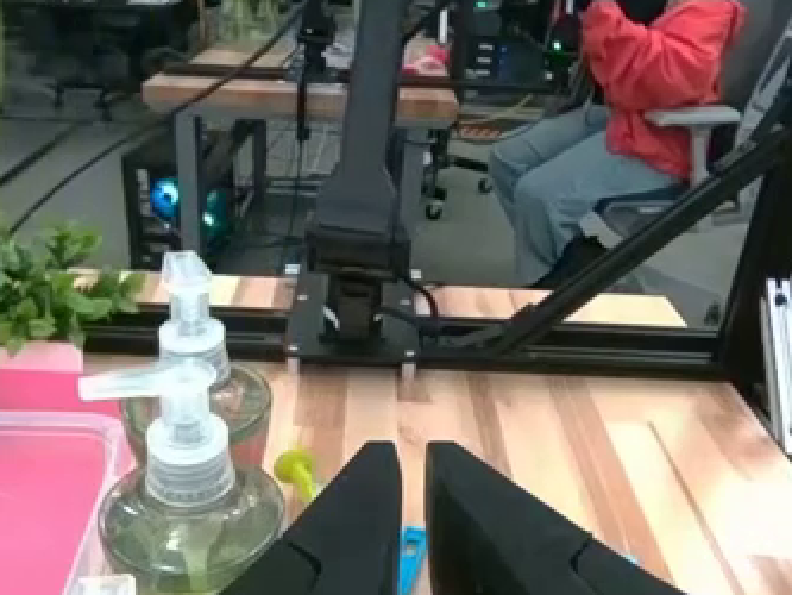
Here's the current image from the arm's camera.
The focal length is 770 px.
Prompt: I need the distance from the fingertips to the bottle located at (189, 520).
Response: approximately 13.8 cm

